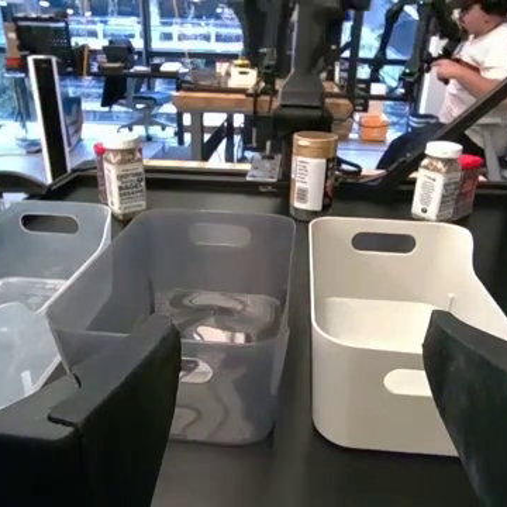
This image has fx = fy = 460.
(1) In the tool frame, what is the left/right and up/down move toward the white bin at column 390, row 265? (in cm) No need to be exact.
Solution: Right: 12 cm, then down: 10 cm.
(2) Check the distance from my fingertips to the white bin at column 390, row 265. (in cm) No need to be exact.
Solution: About 35 cm.
